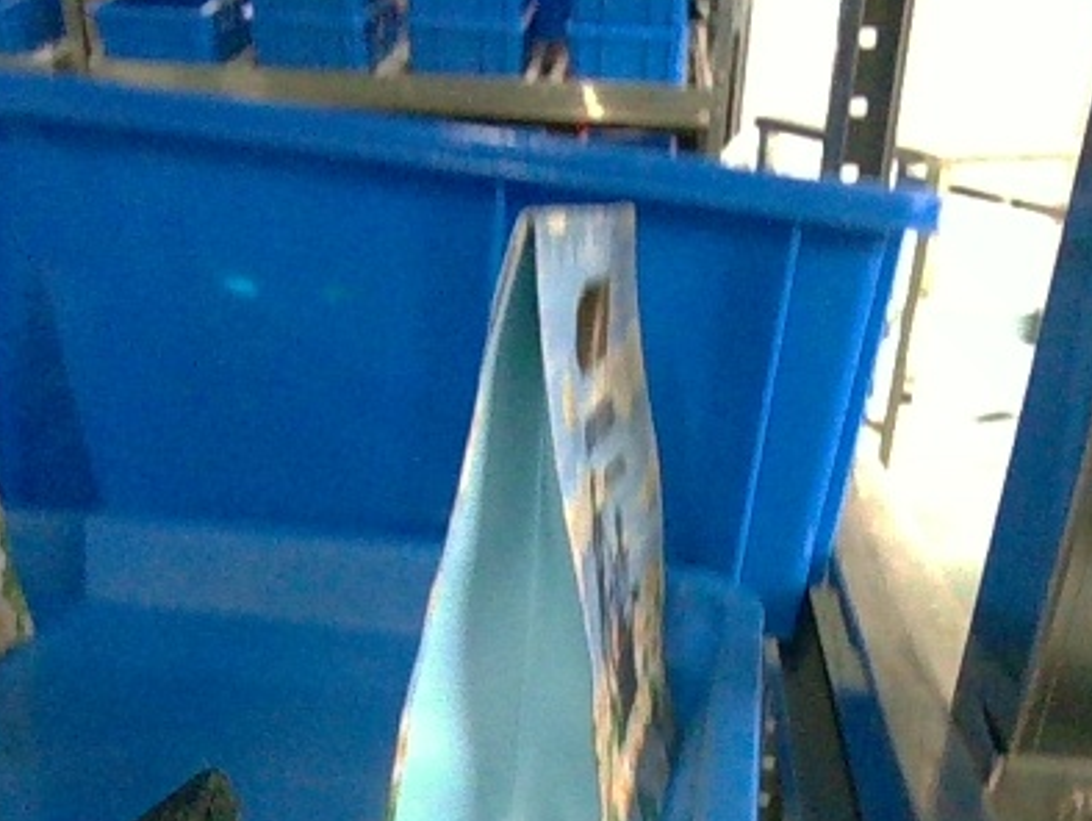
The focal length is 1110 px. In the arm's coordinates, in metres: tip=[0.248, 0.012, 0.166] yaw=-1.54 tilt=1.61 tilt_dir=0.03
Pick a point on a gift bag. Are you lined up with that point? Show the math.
Gift bag: at (530, 617)
Spot straight below the gripper: below the picture
Offset right in the picture ≈ -0.027 m
Offset up in the picture ≈ 0.133 m
Picture right, in the arm's axes = (cos(yaw), sin(yaw)) = (cos(-1.54), sin(-1.54)) = (0.031, -1.000)
Picture up, in the arm's axes = (-sin(yaw), cos(yaw)) = (1.000, 0.031)
Move = offset right × picture right + offset up × picture up = -0.027 × (0.031, -1.000) + 0.133 × (1.000, 0.031) = (0.132, 0.031) m
Goal = tip + move = (0.248, 0.012) + (0.132, 0.031) = (0.380, 0.043) m
Length of the move = √(0.132² + 0.031²) = 0.136 m
Lined up (within 0.02 m)? 0.136 ≥ 0.02, so no
